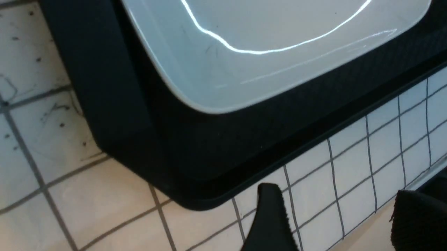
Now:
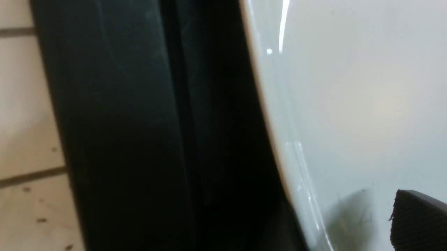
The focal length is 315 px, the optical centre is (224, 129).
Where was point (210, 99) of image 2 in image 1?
out of view
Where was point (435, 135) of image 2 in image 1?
out of view
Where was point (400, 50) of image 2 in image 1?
out of view
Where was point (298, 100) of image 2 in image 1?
out of view
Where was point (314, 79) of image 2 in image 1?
out of view
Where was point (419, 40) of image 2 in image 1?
out of view
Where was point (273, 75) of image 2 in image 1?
out of view
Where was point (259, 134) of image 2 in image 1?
out of view
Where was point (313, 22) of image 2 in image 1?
out of view
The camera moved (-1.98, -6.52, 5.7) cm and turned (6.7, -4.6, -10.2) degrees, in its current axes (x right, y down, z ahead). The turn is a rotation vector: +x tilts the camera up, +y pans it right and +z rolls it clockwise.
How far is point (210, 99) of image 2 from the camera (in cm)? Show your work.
Match in image 1: out of view, so can't triangulate
Depth by eye ≈ 11.3 cm
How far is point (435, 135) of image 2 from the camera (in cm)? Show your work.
Match in image 1: out of view, so can't triangulate
Depth by eye ≈ 14.2 cm
